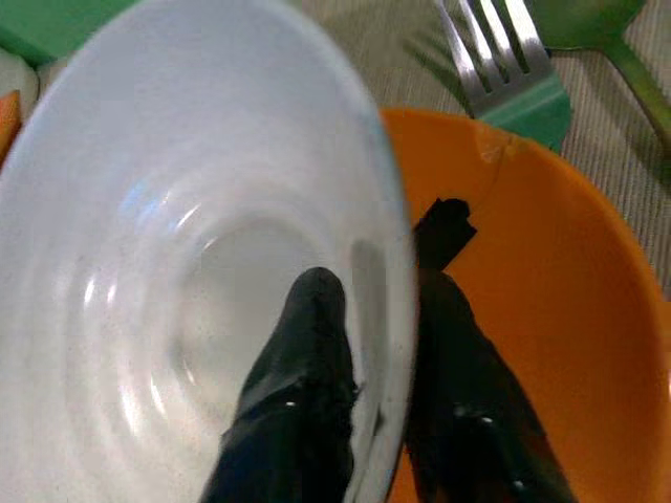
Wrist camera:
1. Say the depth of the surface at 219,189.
14.1 cm.
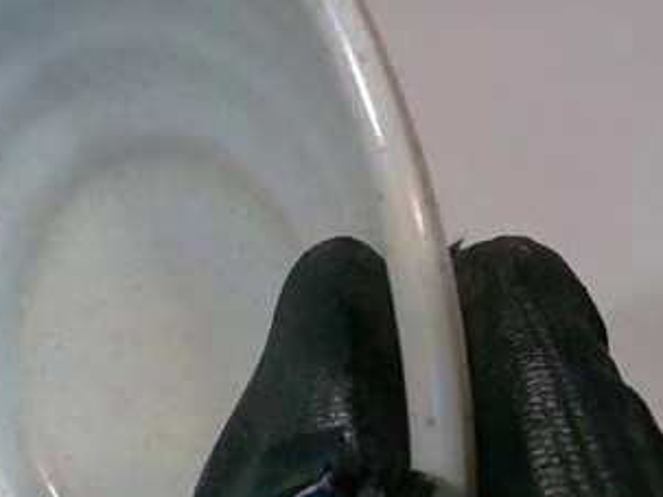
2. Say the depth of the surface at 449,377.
6.8 cm.
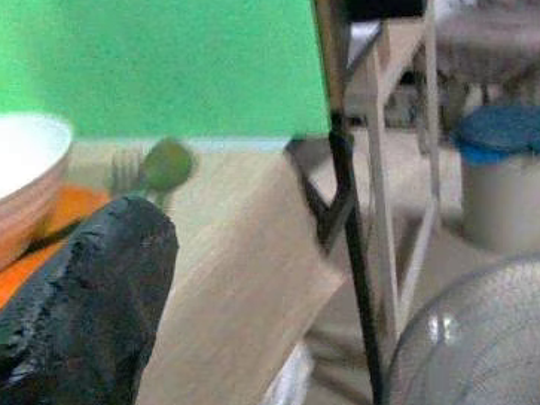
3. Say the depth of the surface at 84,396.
7.2 cm.
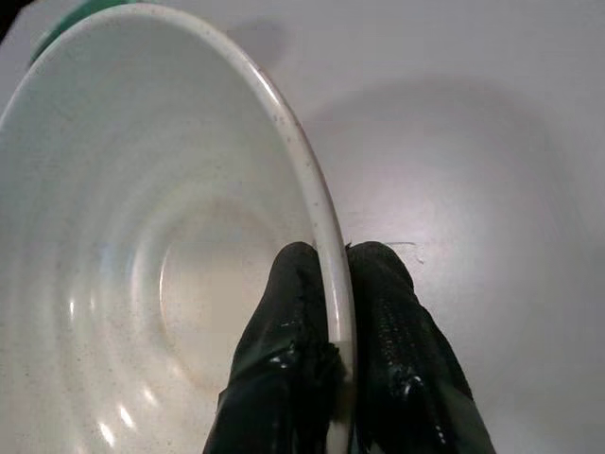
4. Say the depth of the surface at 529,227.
16.7 cm.
